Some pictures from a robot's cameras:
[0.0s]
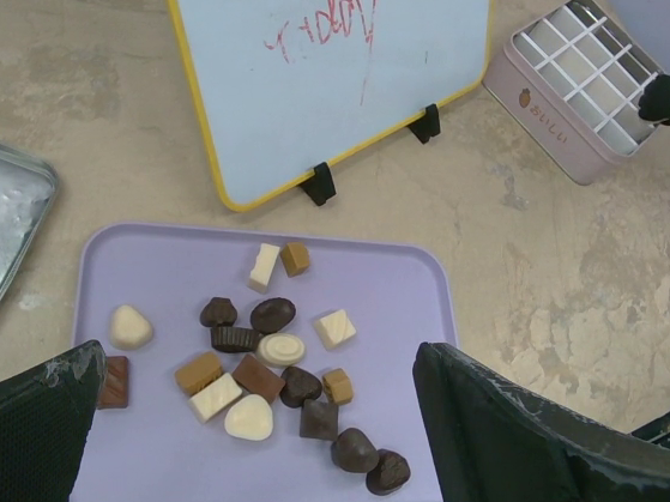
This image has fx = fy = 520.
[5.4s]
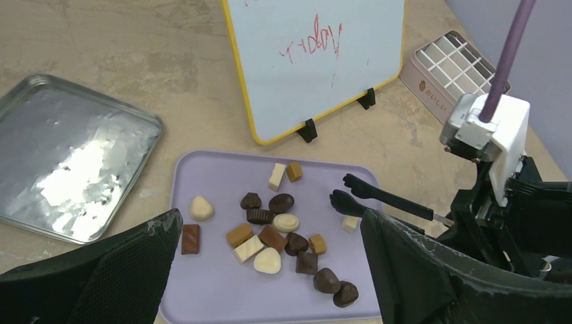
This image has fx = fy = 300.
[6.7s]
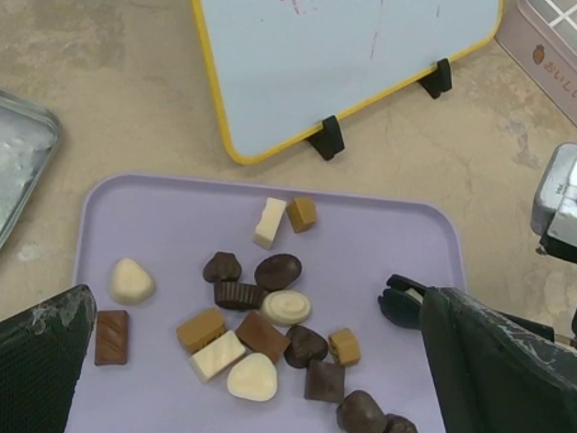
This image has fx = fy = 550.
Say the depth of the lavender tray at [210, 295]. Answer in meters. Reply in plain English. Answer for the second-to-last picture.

Approximately 0.350 metres.

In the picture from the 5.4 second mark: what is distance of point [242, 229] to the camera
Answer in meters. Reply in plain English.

Depth: 0.377 metres.

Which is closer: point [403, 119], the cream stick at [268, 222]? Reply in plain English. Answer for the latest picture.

It's the cream stick at [268, 222].

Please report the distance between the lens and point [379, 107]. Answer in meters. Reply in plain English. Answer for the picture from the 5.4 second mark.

Looks like 0.564 metres.

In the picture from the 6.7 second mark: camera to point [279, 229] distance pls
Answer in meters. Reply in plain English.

I'd estimate 0.436 metres.

